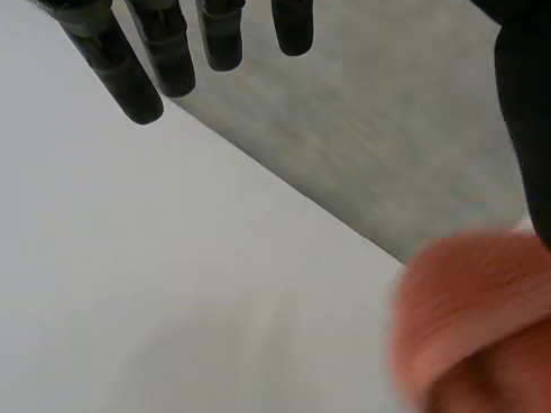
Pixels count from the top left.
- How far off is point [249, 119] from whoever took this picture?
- 53.4 centimeters.
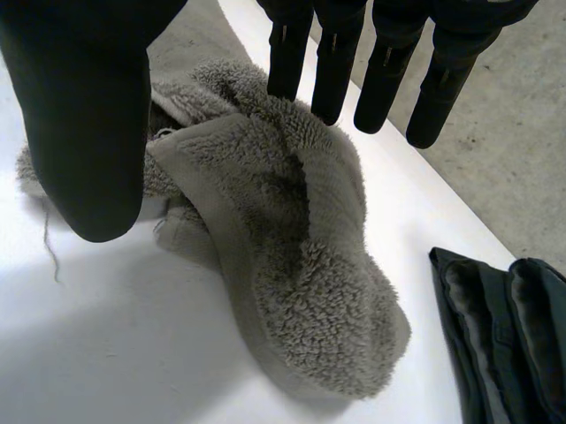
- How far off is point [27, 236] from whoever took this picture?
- 13.2 centimeters.
